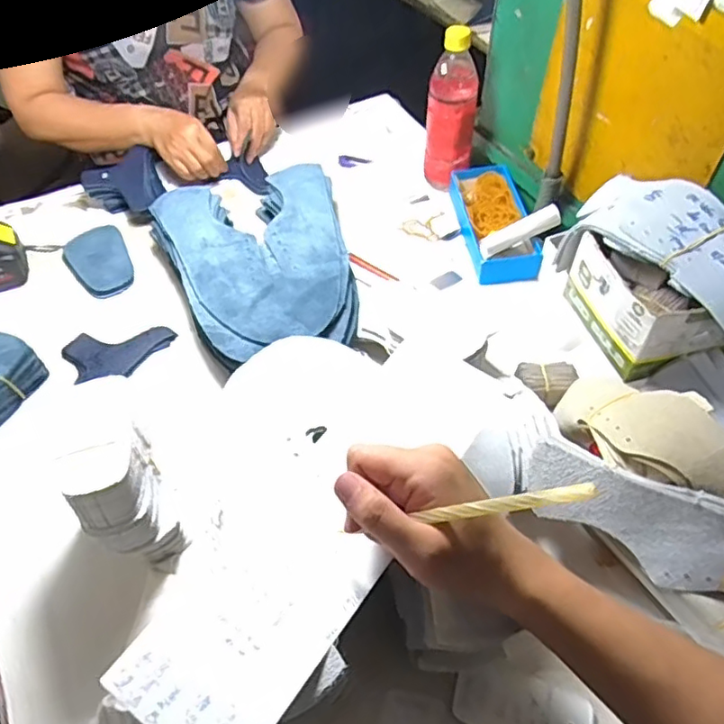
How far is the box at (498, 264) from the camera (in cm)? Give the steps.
Edge pixels: (476, 167), (517, 282)
Physical size ~ 15.9 cm
Size in pixels = sqrt((517 - 476)**2 + (282 - 167)**2) = 122 px
Focal length ~ 600 px
Depth = focal length * physical size / size in pixels = 600 * 15.9 / 122 = 78.2 cm
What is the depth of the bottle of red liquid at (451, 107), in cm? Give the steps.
Edge pixels: (460, 24), (443, 190)
Physical size ~ 21.7 cm
Size in pixels = sqrt((460 - 443)**2 + (190 - 24)**2) = 167 px
Depth = focal length * physical size / size in pixels = 600 * 21.7 / 167 = 78.0 cm
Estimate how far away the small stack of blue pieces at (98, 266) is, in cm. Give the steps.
Edge pixels: (86, 231), (117, 294)
Physical size ~ 9.0 cm
Size in pixels = sqrt((117 - 86)**2 + (294 - 231)**2) = 70 px
Depth = focal length * physical size / size in pixels = 600 * 9.0 / 70 = 77.1 cm
